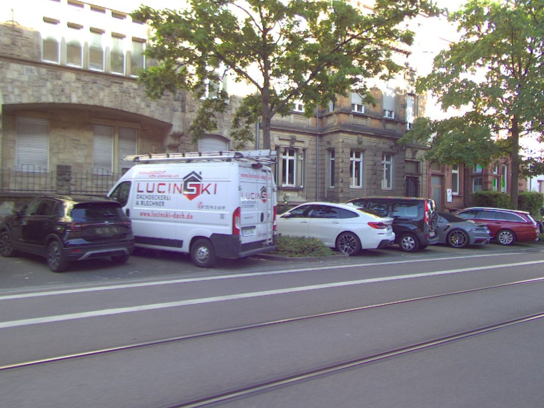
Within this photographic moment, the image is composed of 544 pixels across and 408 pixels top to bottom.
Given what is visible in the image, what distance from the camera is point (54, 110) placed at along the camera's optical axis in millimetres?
14793

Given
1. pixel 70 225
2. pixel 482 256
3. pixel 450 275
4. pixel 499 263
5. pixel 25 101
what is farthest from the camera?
pixel 25 101

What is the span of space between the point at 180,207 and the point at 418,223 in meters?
8.07

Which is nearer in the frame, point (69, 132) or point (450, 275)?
point (450, 275)

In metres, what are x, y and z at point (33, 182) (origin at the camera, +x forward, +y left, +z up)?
(14.44, 8.88, 0.75)

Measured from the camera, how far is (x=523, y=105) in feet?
53.5

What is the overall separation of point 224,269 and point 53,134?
10158mm

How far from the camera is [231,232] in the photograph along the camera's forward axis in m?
8.92

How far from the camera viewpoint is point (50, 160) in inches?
580

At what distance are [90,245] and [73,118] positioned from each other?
8951 mm

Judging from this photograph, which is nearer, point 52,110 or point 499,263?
point 499,263

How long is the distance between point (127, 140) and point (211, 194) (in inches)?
361

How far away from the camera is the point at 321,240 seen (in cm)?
1237

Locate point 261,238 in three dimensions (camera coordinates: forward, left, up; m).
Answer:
(9.98, 0.26, -0.83)

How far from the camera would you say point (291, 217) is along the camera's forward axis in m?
13.1

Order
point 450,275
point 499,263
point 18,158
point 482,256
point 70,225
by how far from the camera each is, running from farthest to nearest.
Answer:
1. point 18,158
2. point 482,256
3. point 499,263
4. point 450,275
5. point 70,225

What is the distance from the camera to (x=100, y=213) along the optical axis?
8575 millimetres

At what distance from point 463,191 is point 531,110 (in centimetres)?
1371

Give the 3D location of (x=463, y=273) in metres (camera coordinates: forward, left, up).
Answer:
(8.96, -4.16, -1.47)

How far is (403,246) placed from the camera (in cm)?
1367

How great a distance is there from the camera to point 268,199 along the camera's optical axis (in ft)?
33.2

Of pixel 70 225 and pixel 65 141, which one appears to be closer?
pixel 70 225

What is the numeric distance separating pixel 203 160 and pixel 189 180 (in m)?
1.69
